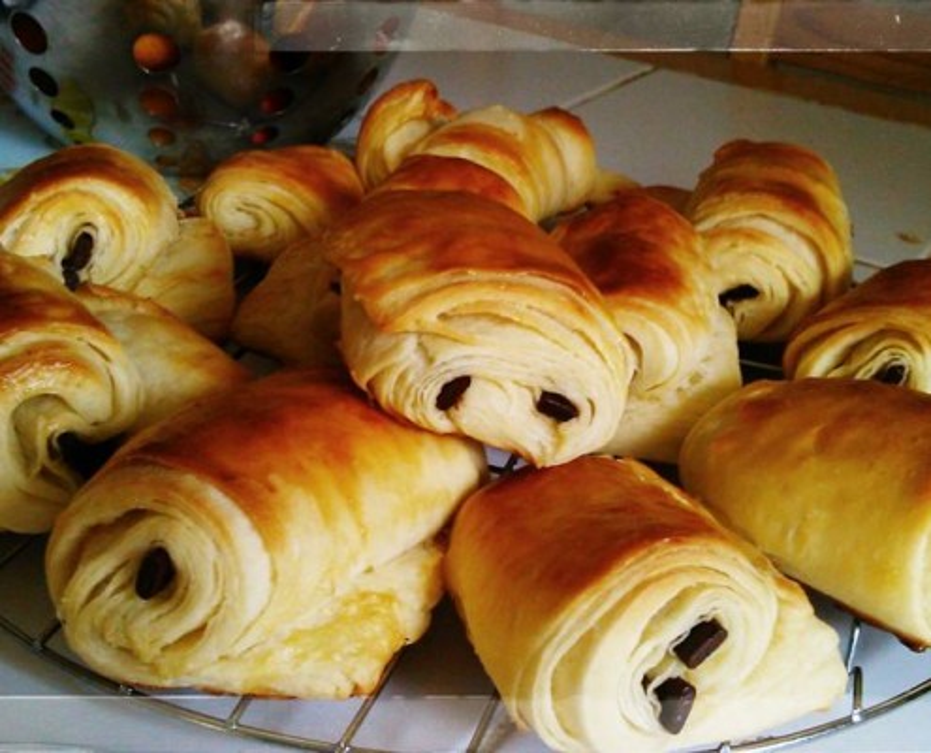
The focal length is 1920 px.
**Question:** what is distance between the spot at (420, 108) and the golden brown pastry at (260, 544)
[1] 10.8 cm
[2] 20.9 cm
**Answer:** [2] 20.9 cm

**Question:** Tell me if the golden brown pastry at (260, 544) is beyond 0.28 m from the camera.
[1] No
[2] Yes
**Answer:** [2] Yes

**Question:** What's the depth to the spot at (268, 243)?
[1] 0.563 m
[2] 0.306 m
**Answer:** [1] 0.563 m

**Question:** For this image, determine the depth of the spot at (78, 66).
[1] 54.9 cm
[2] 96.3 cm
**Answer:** [1] 54.9 cm

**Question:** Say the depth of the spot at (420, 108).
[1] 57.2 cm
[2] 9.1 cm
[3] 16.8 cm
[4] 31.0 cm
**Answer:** [1] 57.2 cm

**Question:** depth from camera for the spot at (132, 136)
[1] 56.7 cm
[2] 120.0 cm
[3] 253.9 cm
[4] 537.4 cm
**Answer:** [1] 56.7 cm

